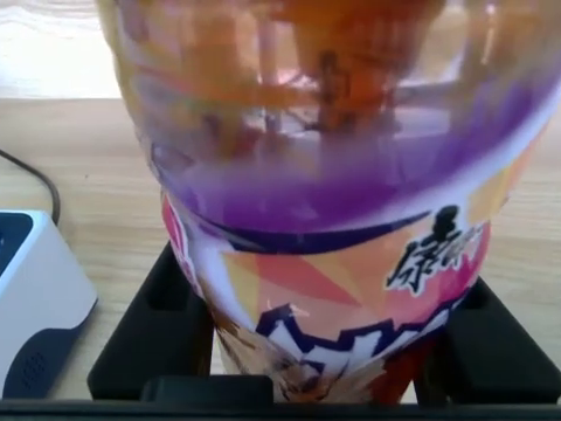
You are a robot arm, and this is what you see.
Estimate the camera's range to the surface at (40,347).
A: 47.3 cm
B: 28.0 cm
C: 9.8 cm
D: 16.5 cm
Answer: D
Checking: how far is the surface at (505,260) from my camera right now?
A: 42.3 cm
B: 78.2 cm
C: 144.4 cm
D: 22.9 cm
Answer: D
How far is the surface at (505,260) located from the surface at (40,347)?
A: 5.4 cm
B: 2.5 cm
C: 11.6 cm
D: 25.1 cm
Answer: D
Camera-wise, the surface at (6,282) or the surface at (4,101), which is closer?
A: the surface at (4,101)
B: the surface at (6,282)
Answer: B
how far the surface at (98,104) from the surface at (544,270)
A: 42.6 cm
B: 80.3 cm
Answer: A
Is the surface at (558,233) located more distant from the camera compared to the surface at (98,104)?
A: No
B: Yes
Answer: A
